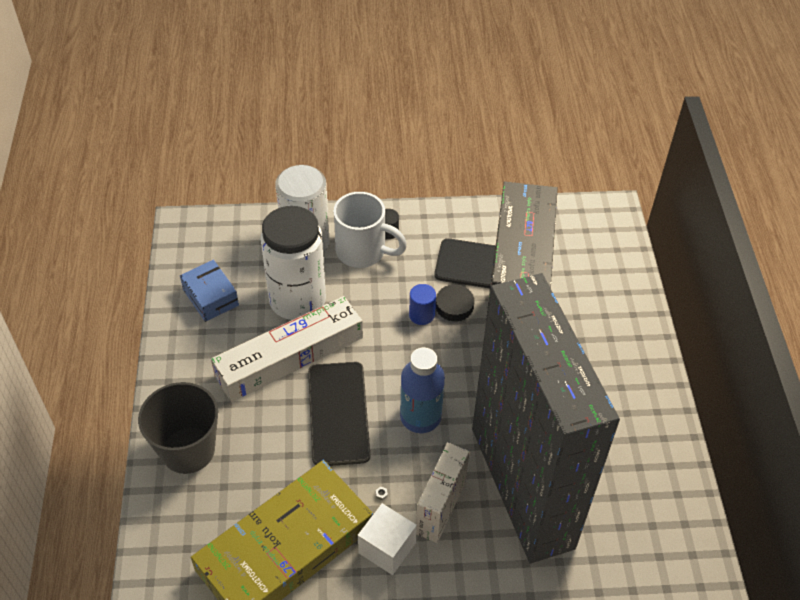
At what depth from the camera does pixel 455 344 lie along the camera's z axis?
1356 millimetres

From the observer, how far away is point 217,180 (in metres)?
2.37

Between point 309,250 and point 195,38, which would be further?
point 195,38

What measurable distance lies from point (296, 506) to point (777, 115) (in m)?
1.83

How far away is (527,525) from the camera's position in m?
1.14

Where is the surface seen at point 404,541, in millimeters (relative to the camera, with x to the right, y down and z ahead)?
(5, 262, 1136)

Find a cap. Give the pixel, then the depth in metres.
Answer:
(454,302), 1.379 metres

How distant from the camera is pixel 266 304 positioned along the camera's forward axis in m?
1.39

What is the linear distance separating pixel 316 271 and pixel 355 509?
311mm

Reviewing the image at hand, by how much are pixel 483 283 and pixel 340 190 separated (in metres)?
1.00

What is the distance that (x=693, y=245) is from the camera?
4.583ft

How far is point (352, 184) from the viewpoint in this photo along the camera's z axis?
7.767 ft

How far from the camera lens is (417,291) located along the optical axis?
4.429ft

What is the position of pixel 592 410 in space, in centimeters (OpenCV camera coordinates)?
(17.7, 10.2, 96.7)

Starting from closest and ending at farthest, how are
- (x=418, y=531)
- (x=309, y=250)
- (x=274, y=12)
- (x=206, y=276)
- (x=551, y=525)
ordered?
(x=551, y=525), (x=418, y=531), (x=309, y=250), (x=206, y=276), (x=274, y=12)

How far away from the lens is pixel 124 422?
1975 mm

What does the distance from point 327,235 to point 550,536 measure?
0.53 m
